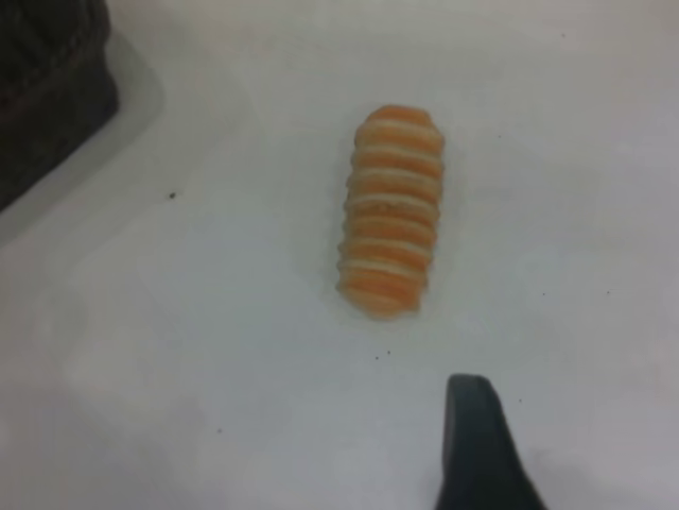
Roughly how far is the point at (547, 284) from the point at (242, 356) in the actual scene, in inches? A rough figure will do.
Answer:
8 in.
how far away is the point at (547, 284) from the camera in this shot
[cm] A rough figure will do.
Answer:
43 cm.
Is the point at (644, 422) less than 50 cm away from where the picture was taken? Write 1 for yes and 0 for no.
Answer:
1
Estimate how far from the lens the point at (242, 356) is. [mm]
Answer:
434 mm.
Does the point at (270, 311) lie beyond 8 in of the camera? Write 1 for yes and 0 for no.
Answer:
1
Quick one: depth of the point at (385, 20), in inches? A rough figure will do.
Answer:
20 in.
